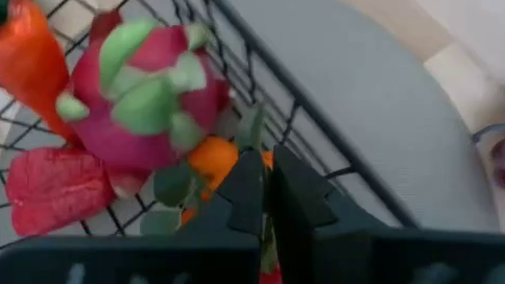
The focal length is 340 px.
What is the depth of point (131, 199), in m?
0.259
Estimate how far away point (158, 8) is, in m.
0.287
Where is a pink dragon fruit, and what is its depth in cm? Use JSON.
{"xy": [143, 99], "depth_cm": 13.5}
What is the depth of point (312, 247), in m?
0.063
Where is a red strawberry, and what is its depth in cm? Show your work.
Position in the image: (54, 185)
Edges: (46, 147), (68, 224)
Size in the image = √((68 - 46)² + (224 - 147)²) = 80 px
True size ≈ 5.1 cm
Distance from the camera = focal length · true size / size in the image = 340 · 5.1 / 80 = 21.7 cm
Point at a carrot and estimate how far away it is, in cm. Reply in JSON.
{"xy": [17, 48], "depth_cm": 15.0}
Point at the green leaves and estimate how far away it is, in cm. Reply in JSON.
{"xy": [253, 129], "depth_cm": 16.4}
